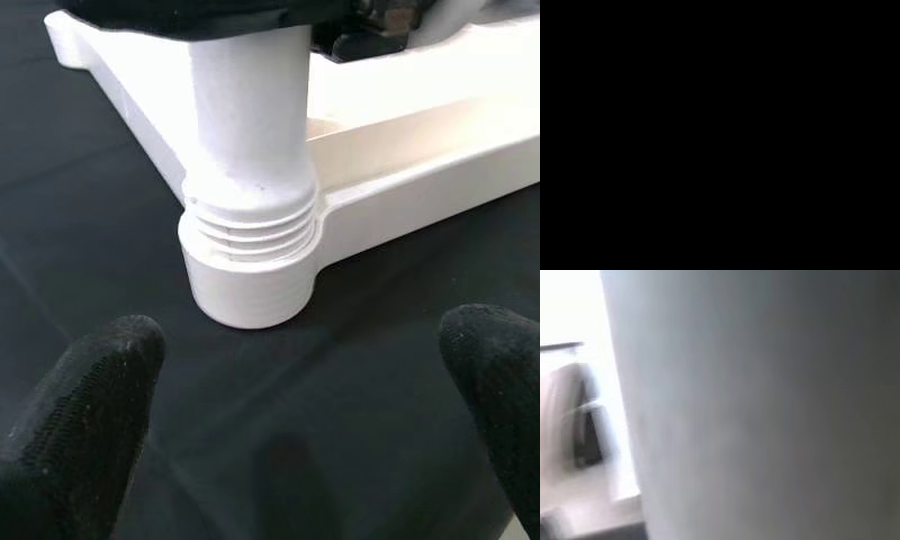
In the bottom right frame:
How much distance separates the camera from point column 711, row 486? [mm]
51 millimeters

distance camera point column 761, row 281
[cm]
4.1 centimeters

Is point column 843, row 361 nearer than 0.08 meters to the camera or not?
yep

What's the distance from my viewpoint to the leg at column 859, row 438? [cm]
4.2 centimeters

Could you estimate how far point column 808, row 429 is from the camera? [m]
0.043 meters

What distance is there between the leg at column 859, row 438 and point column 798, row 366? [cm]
0.9 centimeters

